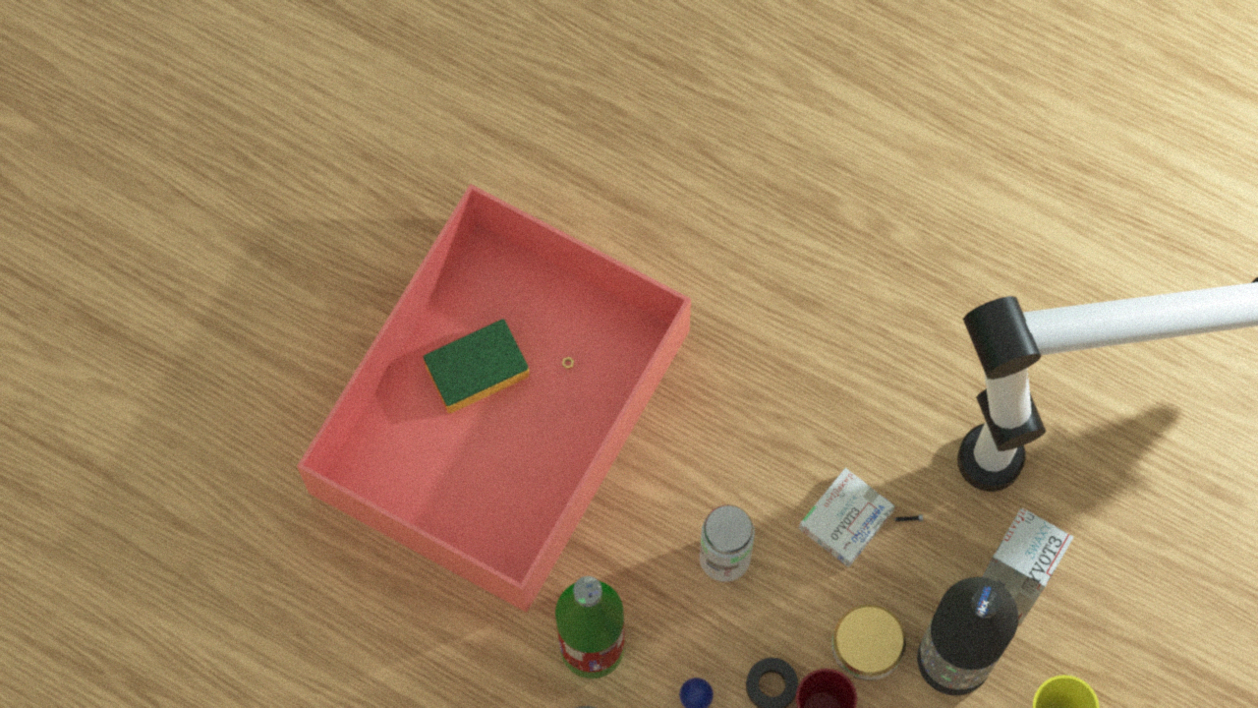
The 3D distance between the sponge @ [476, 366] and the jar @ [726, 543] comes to 0.40 m.
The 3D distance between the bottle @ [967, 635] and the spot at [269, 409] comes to 0.90 m.
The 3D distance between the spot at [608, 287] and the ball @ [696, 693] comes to 0.51 m.
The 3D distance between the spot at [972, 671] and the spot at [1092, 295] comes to 0.55 m.
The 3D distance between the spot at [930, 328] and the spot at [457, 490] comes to 0.61 m.
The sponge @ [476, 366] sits 3.23 m from the camera.
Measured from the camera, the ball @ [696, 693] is 3.10 m away.
